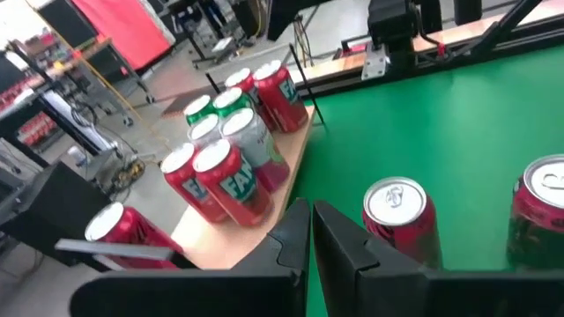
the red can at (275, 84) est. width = 6.0 cm.
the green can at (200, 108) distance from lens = 48.9 cm.
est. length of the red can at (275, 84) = 12.8 cm.
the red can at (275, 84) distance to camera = 47.5 cm.
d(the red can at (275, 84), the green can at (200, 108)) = 13.5 cm.
